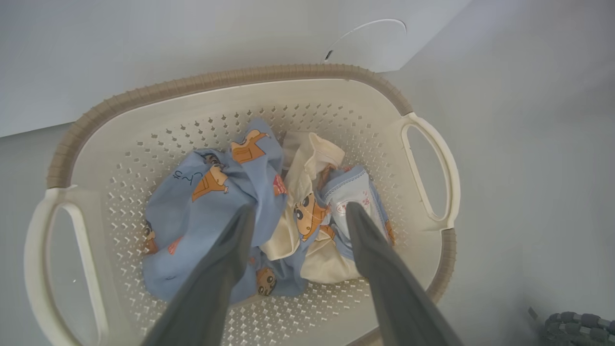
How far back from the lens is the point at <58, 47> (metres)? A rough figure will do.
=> 0.13 metres.
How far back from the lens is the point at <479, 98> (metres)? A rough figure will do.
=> 0.38 metres.
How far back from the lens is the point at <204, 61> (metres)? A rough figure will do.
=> 0.19 metres.
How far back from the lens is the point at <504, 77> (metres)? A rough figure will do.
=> 0.40 metres.
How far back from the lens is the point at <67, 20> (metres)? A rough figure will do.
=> 0.12 metres.
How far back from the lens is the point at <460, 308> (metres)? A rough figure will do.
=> 0.29 metres.
